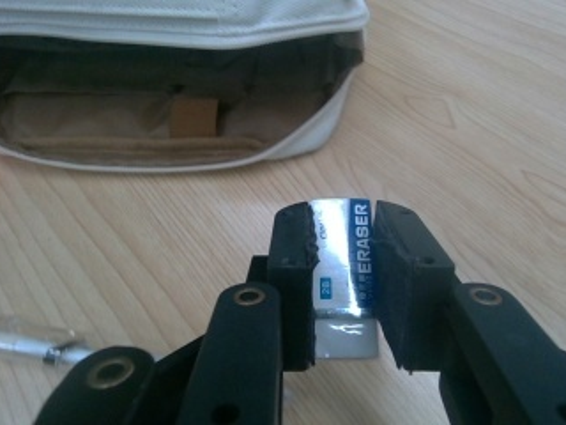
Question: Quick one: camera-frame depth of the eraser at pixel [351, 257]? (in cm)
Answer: around 9.4 cm

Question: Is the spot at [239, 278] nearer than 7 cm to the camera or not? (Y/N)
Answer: N

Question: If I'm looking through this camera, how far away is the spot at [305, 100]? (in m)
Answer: around 0.200 m

